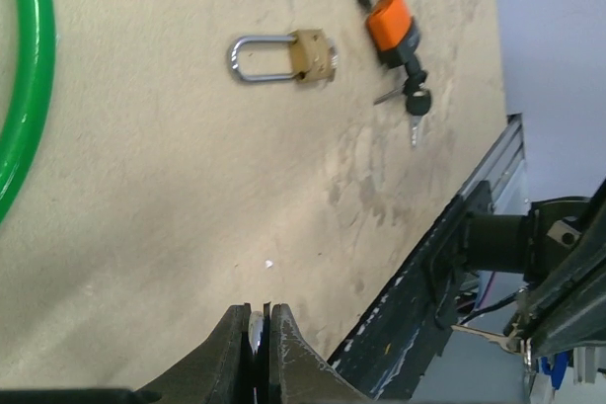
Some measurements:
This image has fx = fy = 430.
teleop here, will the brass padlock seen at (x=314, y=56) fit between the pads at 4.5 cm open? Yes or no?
yes
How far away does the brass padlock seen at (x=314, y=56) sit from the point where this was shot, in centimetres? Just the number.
25.8
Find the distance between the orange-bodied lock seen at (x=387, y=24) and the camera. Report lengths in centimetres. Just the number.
31.4
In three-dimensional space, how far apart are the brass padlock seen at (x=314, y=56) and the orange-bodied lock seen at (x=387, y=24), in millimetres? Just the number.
94
